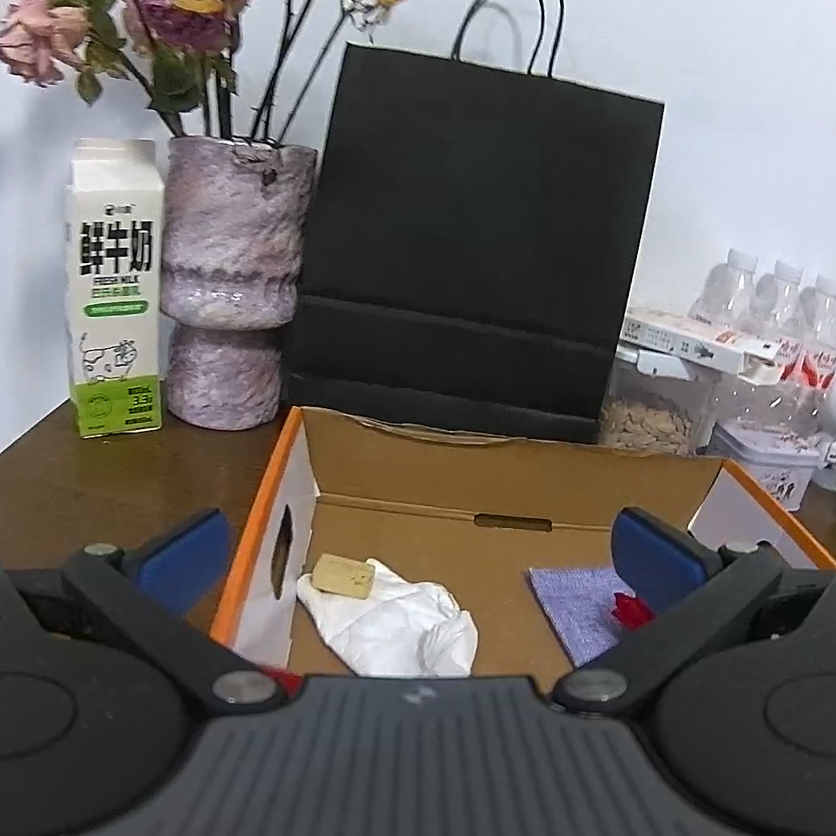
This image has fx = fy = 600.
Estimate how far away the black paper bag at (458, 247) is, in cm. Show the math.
Real span: about 25.4 cm
Edges: (308, 216), (630, 283)
Span in the image = sqrt((630 - 308)^2 + (283 - 216)^2) = 329 px
Depth = focal length * real span / span in the image = 600 * 25.4 / 329 = 46.3 cm
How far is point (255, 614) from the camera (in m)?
0.228
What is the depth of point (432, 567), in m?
0.361
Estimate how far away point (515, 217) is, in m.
0.440
